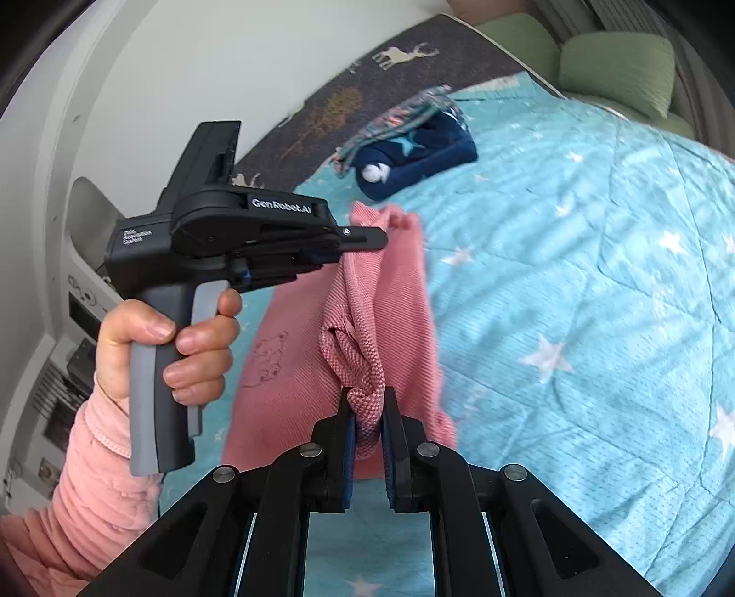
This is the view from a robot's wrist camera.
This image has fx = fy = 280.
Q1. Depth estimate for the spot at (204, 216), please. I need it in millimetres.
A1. Roughly 99 millimetres.

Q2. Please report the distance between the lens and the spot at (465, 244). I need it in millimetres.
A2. Estimated at 220 millimetres.

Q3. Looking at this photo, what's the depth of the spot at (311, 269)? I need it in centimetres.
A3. It's about 20.5 centimetres away.

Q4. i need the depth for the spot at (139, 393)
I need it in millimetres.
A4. About 105 millimetres from the camera.

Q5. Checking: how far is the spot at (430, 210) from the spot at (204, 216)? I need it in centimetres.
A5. The distance is about 25.3 centimetres.

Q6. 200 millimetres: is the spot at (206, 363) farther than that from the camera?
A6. Nope

